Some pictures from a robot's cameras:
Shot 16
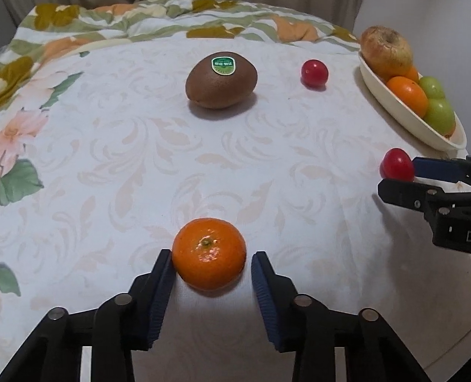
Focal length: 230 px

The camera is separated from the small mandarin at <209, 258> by 10 centimeters.
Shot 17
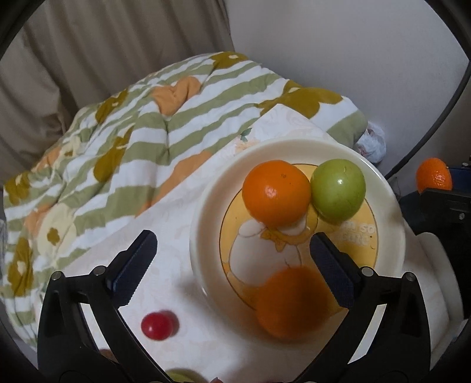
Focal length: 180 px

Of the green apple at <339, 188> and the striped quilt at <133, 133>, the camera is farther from the striped quilt.
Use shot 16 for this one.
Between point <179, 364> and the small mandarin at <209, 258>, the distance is 6 centimeters.
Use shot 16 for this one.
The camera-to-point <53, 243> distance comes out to 11 centimeters.
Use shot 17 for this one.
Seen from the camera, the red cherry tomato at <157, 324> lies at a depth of 11 centimeters.
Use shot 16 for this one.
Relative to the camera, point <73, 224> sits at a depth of 12 centimeters.
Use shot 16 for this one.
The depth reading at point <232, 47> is 25 centimeters.
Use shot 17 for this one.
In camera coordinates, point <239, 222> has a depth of 17 centimeters.
